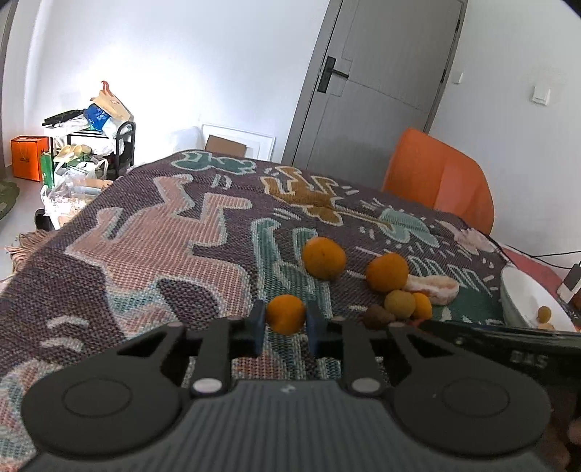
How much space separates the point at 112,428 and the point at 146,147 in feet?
6.072

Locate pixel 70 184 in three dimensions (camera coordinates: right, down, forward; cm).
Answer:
(-92.1, -24.5, 85.2)

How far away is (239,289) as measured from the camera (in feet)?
0.640

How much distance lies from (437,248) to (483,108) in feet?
4.170

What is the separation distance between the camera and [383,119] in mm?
1504

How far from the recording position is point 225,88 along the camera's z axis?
137.3 cm

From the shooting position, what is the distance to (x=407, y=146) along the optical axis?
683 millimetres

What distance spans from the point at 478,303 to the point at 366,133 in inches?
59.91

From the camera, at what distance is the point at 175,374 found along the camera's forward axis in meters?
0.076

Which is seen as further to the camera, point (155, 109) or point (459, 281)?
point (155, 109)

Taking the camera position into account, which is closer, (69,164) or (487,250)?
(487,250)

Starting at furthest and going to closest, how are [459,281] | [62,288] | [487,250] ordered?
[487,250]
[459,281]
[62,288]

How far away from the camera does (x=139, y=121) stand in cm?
142.3

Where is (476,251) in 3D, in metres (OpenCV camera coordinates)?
(0.340, 0.016, 0.400)

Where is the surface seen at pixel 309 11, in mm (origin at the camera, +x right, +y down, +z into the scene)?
(128, -1328, 1119)

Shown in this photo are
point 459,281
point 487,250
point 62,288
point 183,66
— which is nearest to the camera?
point 62,288

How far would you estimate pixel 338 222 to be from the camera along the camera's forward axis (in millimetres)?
335

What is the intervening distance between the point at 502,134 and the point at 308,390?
4.702ft

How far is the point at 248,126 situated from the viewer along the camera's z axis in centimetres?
151.1

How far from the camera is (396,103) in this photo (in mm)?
1444

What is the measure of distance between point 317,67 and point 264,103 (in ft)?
1.250

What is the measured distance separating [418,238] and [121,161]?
1.691m

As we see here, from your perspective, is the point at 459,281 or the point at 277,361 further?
the point at 459,281
